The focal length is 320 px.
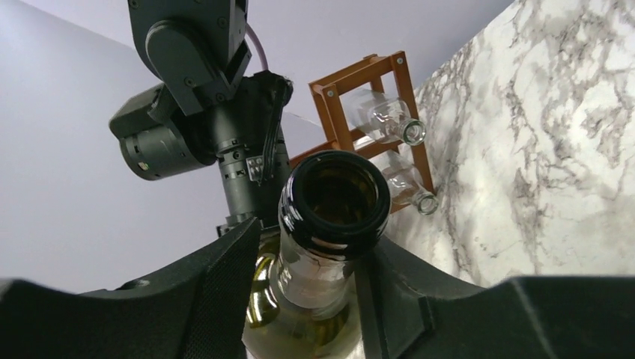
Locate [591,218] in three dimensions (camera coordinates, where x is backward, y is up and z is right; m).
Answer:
(-0.298, -0.032, 0.253)

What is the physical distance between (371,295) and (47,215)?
0.768 m

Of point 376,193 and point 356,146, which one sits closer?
point 376,193

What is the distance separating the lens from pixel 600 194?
0.980 feet

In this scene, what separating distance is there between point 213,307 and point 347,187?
0.166 feet

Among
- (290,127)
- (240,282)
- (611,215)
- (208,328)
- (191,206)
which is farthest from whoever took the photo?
(290,127)

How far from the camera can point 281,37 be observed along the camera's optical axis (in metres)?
0.714

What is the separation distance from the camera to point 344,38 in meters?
0.687

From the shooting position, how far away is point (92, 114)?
28.71 inches

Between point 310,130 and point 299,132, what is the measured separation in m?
0.035

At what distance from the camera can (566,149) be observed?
0.343 m

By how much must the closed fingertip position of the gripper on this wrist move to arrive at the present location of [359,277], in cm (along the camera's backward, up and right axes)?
(3.1, -1.6, 2.2)

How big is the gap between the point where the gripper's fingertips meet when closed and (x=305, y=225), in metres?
0.062

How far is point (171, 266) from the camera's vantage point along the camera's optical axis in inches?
3.47

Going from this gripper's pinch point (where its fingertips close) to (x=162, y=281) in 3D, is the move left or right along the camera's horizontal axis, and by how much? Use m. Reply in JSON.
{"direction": "left", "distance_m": 0.030}

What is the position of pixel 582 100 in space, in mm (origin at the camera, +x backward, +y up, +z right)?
(-344, 89, 282)

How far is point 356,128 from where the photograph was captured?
53.4 cm

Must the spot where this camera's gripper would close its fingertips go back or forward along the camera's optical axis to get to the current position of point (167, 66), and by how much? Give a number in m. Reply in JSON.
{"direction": "forward", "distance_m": 0.049}

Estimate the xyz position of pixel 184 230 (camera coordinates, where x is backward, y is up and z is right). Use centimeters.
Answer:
(-71.3, -10.4, -30.0)

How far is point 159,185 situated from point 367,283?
72.7 centimetres

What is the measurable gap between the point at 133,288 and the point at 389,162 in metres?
0.462

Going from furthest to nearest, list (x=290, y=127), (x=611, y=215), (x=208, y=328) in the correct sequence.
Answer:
(x=290, y=127) > (x=611, y=215) > (x=208, y=328)

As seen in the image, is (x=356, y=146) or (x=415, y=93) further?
(x=415, y=93)

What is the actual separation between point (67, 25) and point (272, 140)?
2.805 feet

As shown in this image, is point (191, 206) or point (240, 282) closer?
point (240, 282)

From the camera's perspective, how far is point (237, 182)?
0.241 meters

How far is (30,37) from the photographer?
28.87 inches
